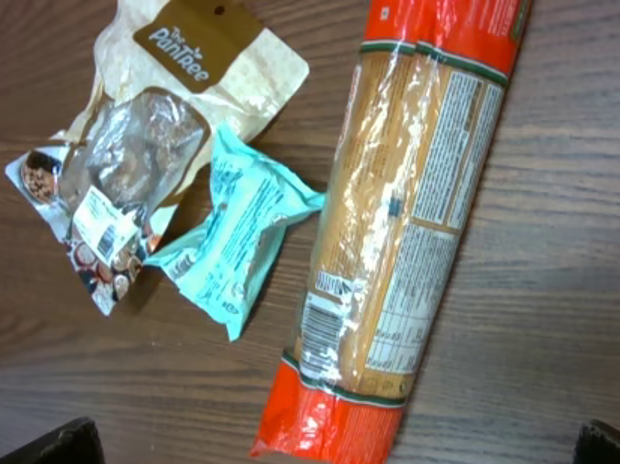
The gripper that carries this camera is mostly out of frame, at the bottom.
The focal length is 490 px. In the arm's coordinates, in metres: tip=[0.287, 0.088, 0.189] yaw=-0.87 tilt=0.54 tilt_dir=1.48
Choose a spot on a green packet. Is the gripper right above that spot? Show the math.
Green packet: pixel (216, 262)
Where the gripper would land: (473, 313)
Error right in the picture ≈ -0.158 m
Error up in the picture ≈ 0.027 m
Picture right, in the arm's axes = (cos(yaw), sin(yaw)) = (cos(-0.87), sin(-0.87)) = (0.645, -0.764)
Picture up, in the arm's axes = (-sin(yaw), cos(yaw)) = (0.764, 0.645)
Move = error right * picture right + error up * picture up = -0.158 * (0.645, -0.764) + 0.027 * (0.764, 0.645) = (-0.081, 0.138) m
Goal = tip + move = (0.287, 0.088) + (-0.081, 0.138) = (0.206, 0.226) m
Length of the move = sqrt((-0.081)^2 + 0.138^2) = 0.160 m
Lined up (within 0.02 m)? 0.160 >= 0.02, so no
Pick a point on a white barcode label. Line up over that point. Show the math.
White barcode label: pixel (107, 227)
Where the gripper would land: (473, 313)
Error right in the picture ≈ -0.257 m
Error up in the picture ≈ 0.051 m
Picture right, in the arm's axes = (cos(yaw), sin(yaw)) = (cos(-0.87), sin(-0.87)) = (0.645, -0.764)
Picture up, in the arm's axes = (-sin(yaw), cos(yaw)) = (0.764, 0.645)
Move = error right * picture right + error up * picture up = -0.257 * (0.645, -0.764) + 0.051 * (0.764, 0.645) = (-0.127, 0.229) m
Goal = tip + move = (0.287, 0.088) + (-0.127, 0.229) = (0.160, 0.317) m
Length of the move = sqrt((-0.127)^2 + 0.229^2) = 0.262 m
Lined up already (within 0.02 m)? 0.262 >= 0.02, so no
